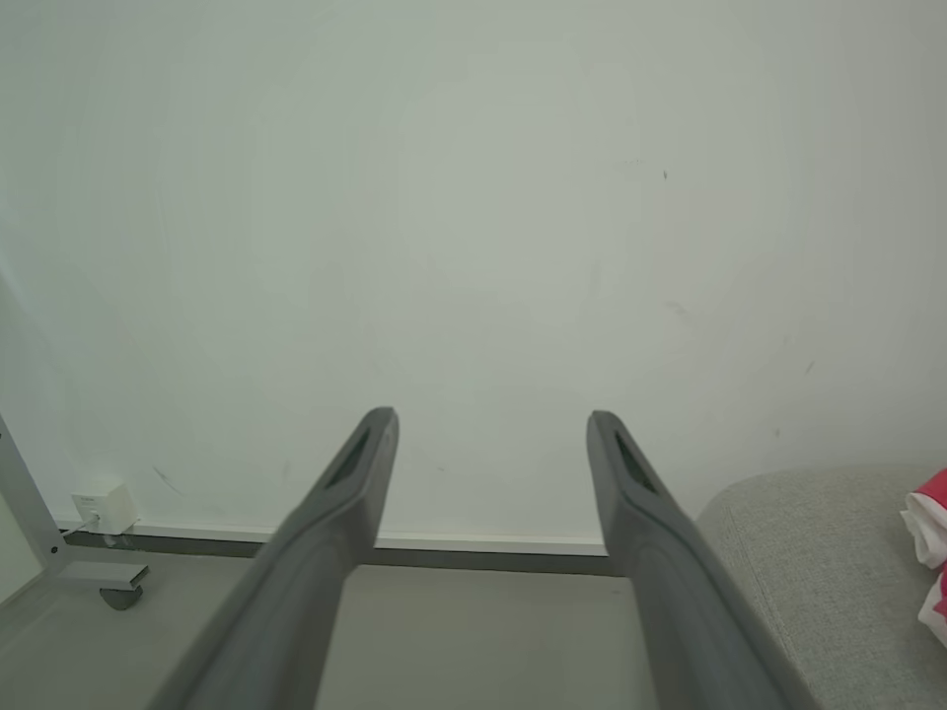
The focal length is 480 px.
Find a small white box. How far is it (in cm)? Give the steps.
Position in the image: (110, 504)
Endpoints: (80, 517), (133, 505)
Size in pixels = √((133 - 80)² + (517 - 505)²) = 54 px
Actual size ≈ 9.7 cm
Depth = focal length × actual size / size in pixels = 480 × 9.7 / 54 = 86.2 cm
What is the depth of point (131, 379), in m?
0.800
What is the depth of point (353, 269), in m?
0.656
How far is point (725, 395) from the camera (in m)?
0.629
